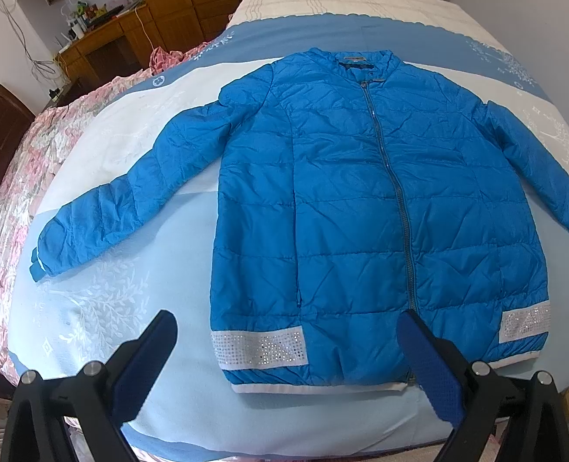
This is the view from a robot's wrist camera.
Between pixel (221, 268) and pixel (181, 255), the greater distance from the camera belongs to pixel (181, 255).
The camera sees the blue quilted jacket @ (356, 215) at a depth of 30.8 cm.
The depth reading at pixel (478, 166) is 32.9 cm.
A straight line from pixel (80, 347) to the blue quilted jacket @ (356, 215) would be 46.1 cm long.
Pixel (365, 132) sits 38.5 cm from the camera.
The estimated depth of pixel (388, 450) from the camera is 21.9 cm.
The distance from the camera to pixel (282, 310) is 28.3 cm.
